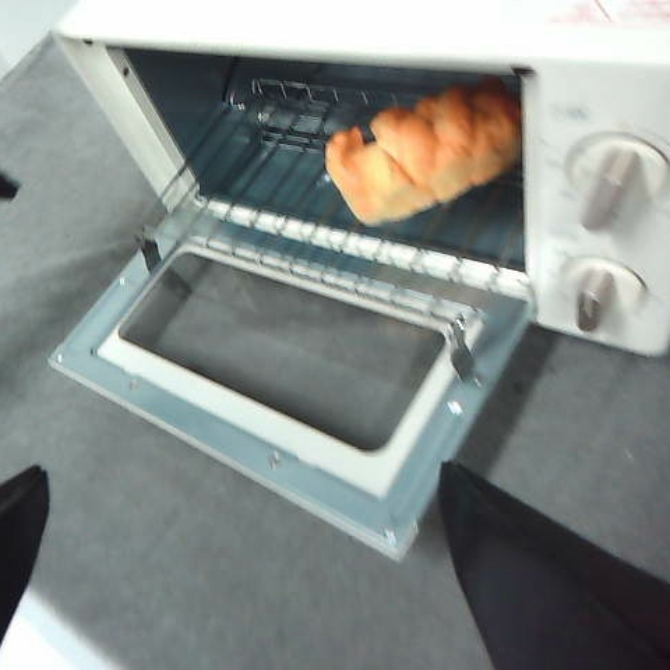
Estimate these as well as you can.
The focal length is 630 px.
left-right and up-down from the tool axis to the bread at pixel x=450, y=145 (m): right by 0.109; up by 0.044
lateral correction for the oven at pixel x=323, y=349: right
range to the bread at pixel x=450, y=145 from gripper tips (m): 0.270
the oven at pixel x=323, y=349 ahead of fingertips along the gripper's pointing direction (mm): 302
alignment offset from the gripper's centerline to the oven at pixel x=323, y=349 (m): right by 0.056; down by 0.098
